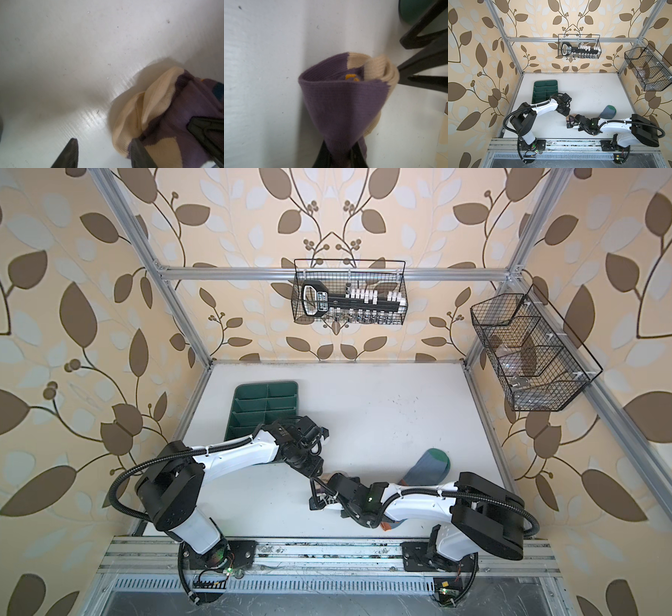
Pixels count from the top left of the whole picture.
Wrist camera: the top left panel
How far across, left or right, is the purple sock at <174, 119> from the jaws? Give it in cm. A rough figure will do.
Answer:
7 to the right
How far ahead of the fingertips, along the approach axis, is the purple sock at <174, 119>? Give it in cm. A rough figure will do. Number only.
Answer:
3
